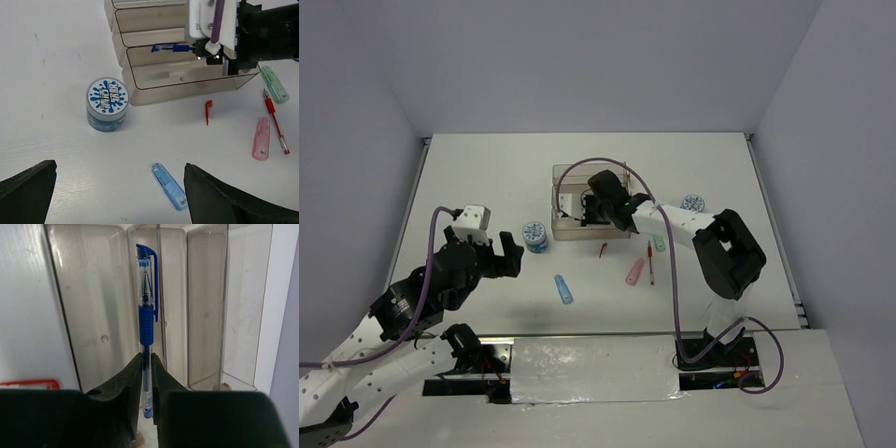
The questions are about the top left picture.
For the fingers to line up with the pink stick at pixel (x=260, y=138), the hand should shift 24.8 cm right.
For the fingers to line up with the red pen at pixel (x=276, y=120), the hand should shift 29.2 cm right.
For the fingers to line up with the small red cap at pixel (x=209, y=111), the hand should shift 15.5 cm right.
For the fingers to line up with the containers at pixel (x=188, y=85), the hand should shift 10.4 cm right.
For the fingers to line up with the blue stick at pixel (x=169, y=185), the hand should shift 7.1 cm right.
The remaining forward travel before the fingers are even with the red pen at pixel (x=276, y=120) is 23.9 cm.
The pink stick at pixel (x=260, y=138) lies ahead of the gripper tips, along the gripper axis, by 19.6 cm.
